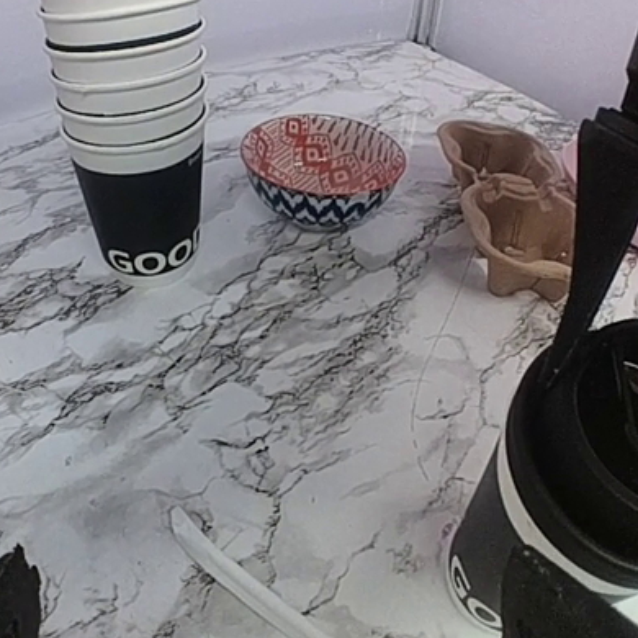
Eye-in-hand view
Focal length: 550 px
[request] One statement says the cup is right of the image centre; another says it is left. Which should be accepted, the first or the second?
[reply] The second
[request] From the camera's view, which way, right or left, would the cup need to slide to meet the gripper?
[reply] Right
